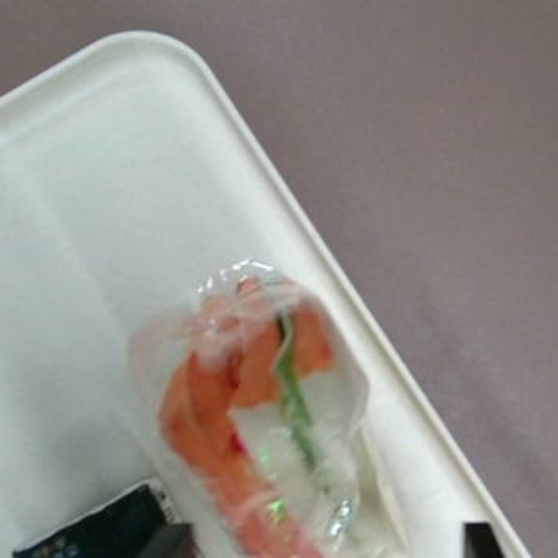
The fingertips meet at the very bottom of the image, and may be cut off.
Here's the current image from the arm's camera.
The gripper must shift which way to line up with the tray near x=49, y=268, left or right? left
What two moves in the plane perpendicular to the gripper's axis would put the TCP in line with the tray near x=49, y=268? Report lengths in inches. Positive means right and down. (-4.9, -2.6)
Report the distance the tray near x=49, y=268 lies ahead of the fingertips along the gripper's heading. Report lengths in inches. 4.1
